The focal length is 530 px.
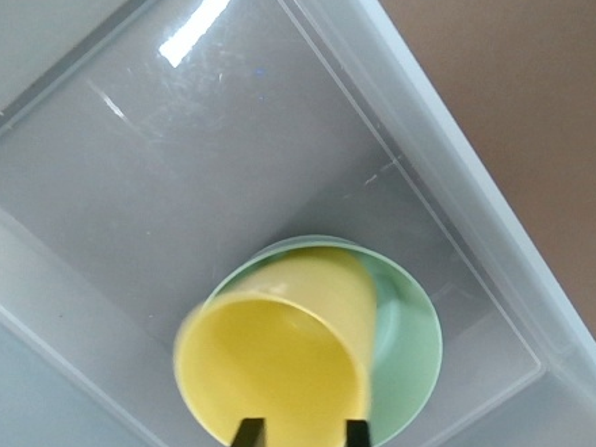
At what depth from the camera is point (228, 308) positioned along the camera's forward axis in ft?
0.815

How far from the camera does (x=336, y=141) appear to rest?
0.249m

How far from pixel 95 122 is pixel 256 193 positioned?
0.256ft

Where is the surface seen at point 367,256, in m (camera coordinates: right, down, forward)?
(0.034, 0.016, 0.248)

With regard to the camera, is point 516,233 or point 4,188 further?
point 4,188

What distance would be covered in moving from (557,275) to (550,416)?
3.15 inches

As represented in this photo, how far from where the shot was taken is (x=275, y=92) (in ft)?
0.793

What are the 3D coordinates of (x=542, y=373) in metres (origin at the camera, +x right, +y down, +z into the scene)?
(0.145, 0.089, 0.296)

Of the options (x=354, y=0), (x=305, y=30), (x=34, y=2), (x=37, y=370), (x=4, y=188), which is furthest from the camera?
(x=37, y=370)

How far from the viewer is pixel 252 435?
0.483ft

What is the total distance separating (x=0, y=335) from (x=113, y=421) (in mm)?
74

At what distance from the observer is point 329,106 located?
244 millimetres

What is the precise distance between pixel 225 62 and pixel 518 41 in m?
0.135

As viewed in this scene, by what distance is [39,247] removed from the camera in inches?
10.35

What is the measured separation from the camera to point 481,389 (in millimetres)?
298

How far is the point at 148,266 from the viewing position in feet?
0.877

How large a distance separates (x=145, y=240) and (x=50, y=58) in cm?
8.9

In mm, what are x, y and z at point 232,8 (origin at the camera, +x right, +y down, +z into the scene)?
(-27, -91, 230)

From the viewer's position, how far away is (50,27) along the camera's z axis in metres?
0.201

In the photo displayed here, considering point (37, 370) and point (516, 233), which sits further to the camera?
point (37, 370)

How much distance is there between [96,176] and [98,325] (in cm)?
7.9

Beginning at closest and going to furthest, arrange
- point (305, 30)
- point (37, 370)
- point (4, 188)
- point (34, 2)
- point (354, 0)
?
1. point (354, 0)
2. point (34, 2)
3. point (305, 30)
4. point (4, 188)
5. point (37, 370)

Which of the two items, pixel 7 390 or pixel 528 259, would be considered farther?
pixel 7 390
